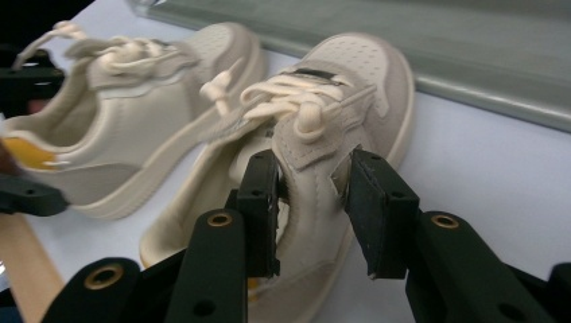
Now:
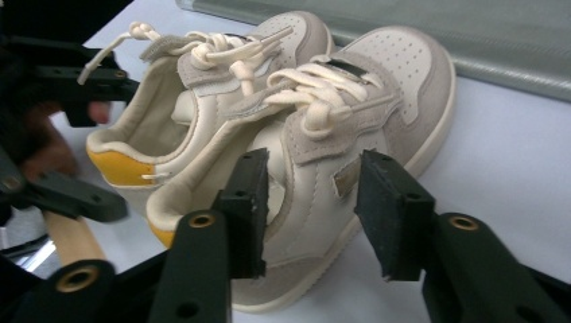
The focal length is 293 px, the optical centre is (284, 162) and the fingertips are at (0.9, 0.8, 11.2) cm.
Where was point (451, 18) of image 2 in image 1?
[379, 29]
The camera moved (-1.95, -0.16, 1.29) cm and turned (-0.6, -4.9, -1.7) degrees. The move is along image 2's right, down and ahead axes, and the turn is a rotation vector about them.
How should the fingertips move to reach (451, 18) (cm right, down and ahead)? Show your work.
In image 1: (379, 29)
Lens distortion: small
Corrected for the turn = (379, 29) rotated by (0.6, 4.9, 1.7) degrees = (412, 24)
Shift in x = 412 − 451 = -39 px
Pixels from centre = 412 − 284 = 128 px
Depth = (focal length × move right − pixels from centre × move ahead) ÷ shift = (293 × (-1.95) − 128 × 1.29) ÷ (-39) = (-571.35 − 165.12) ÷ (-39) = -736.47 ÷ (-39) = 18.9 cm
Right of the camera ≈ 10.9 cm
Down from the camera ≈ -9.4 cm
Offset = (right, down, depth) − fingertips = (10.9, -9.4, 18.9) − (0.9, 0.8, 11.2) = (10.0, -10.2, 7.7) cm
If I closed now, would that point be between the fingertips? no
